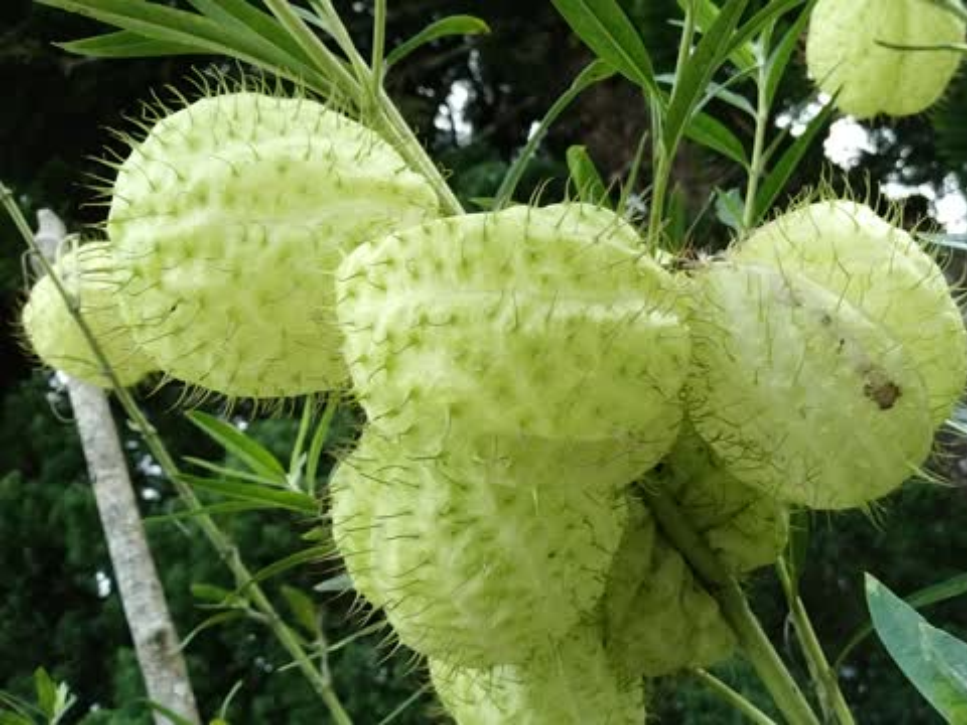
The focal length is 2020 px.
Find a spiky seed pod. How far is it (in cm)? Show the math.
Pixel: (518, 341)
Edge pixels: (337, 297), (683, 377)
Apparent size = √((683 − 337)² + (377 − 297)²) = 355 px
Physical size ≈ 6.4 cm
Depth = focal length × physical size / apparent size = 2020 × 6.4 / 355 = 36.4 cm
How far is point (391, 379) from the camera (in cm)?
36.2
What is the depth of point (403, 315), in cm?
36.3
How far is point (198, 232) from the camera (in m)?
0.390
